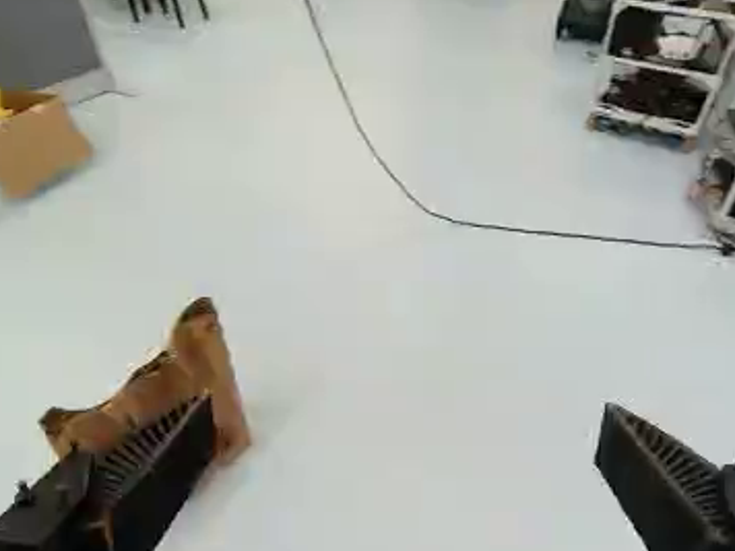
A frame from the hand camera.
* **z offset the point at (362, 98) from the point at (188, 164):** 0.76 meters.
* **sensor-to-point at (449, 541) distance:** 1.01 meters.
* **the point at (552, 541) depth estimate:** 0.99 meters.
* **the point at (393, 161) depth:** 2.49 meters.
